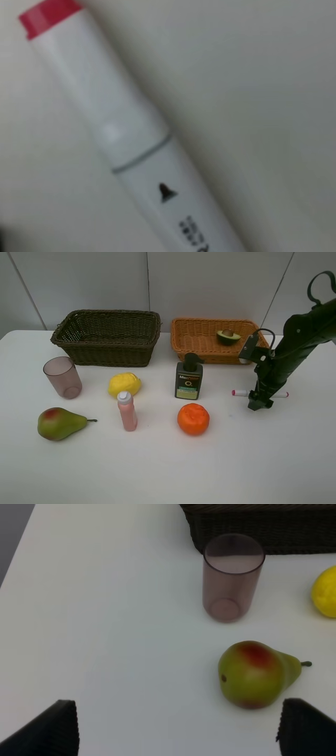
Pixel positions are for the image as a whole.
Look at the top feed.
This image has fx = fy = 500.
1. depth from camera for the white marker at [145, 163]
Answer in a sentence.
The white marker at [145, 163] is at a depth of 4.2 inches.
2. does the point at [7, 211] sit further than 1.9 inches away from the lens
Yes.
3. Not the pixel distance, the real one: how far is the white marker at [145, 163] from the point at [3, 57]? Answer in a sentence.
The vector from the white marker at [145, 163] to the point at [3, 57] has a length of 1.5 inches.
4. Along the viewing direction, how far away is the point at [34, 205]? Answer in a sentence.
The point at [34, 205] has a depth from the camera of 4.7 inches.
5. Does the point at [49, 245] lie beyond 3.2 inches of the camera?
Yes.
